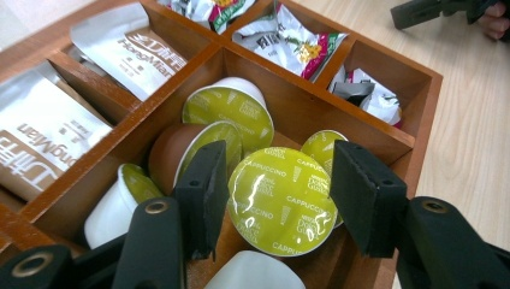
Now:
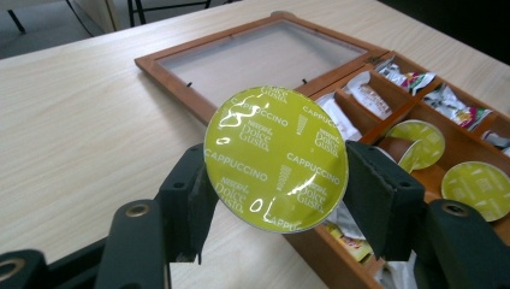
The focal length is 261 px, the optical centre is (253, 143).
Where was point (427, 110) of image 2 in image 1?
[244, 56]
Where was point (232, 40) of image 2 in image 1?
out of view
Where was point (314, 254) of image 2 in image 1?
out of view
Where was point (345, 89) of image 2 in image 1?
[74, 52]
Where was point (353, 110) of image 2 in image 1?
[92, 91]
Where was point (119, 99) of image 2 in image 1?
out of view
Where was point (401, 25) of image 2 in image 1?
out of view
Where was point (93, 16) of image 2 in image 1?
out of view
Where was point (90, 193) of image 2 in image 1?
out of view
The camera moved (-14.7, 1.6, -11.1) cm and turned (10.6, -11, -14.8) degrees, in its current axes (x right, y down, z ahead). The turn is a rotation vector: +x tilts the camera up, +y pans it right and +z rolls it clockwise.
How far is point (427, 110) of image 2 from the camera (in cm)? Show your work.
Match in image 1: (244, 56)
Lens distortion: small
Without the rotation = (244, 56) rotated by (-10.6, 11, 14.8) degrees = (309, 113)
Parallax in x = 309 - 427 = -118 px
Pixels from centre = 309 - 253 = 56 px
Depth = (focal length * move right - pixels from centre * move ahead) / parallax = (261 * (-14.7) - 56 * (-11.1)) / (-118) = (-3836.7 - (-621.6)) / (-118) = -3215.1 / (-118) = 27.2 cm
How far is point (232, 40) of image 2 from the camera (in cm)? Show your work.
Match in image 1: out of view, so can't triangulate
Depth ~ 36.8 cm
